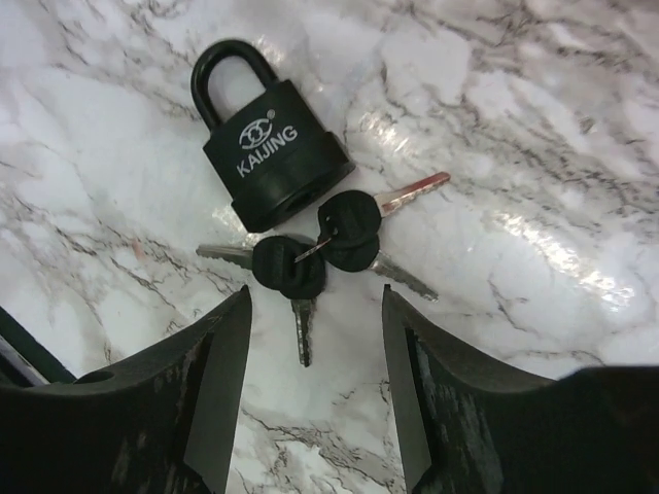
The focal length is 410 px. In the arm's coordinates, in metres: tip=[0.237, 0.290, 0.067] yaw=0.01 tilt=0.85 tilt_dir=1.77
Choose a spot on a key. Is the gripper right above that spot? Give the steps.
Key: pixel (362, 257)
Where the gripper would land: (342, 284)
Offset right in the image ≈ 0.012 m
Offset up in the image ≈ 0.014 m
Image right, in the arm's axes = (cos(yaw), sin(yaw)) = (cos(0.01), sin(0.01)) = (1.000, 0.010)
Image up, in the arm's axes = (-sin(yaw), cos(yaw)) = (-0.010, 1.000)
Move = offset right * image right + offset up * image up = 0.012 * (1.000, 0.010) + 0.014 * (-0.010, 1.000) = (0.012, 0.014) m
Goal = tip + move = (0.237, 0.290) + (0.012, 0.014) = (0.249, 0.304) m
Length of the move = sqrt(0.012^2 + 0.014^2) = 0.018 m
Lined up (within 0.02 m)? 0.018 < 0.02, so yes
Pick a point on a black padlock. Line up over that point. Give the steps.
Black padlock: pixel (275, 159)
Where the gripper would land: (342, 284)
Offset right in the image ≈ -0.022 m
Offset up in the image ≈ 0.058 m
Image right, in the arm's axes = (cos(yaw), sin(yaw)) = (cos(0.01), sin(0.01)) = (1.000, 0.010)
Image up, in the arm's axes = (-sin(yaw), cos(yaw)) = (-0.010, 1.000)
Move = offset right * image right + offset up * image up = -0.022 * (1.000, 0.010) + 0.058 * (-0.010, 1.000) = (-0.023, 0.058) m
Goal = tip + move = (0.237, 0.290) + (-0.023, 0.058) = (0.214, 0.348) m
Length of the move = sqrt((-0.023)^2 + 0.058^2) = 0.062 m
Lined up to begin with (within 0.02 m)? 0.062 >= 0.02, so no
